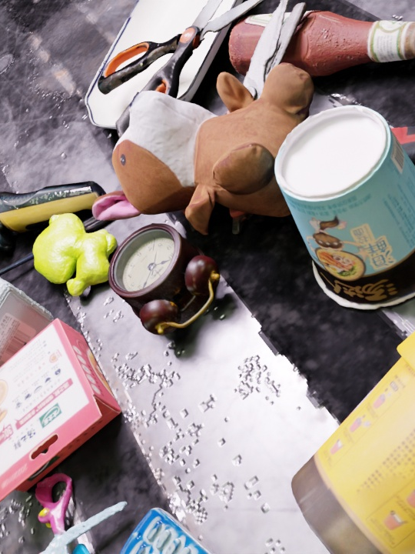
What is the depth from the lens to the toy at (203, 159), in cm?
58.5
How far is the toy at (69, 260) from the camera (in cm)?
70.5
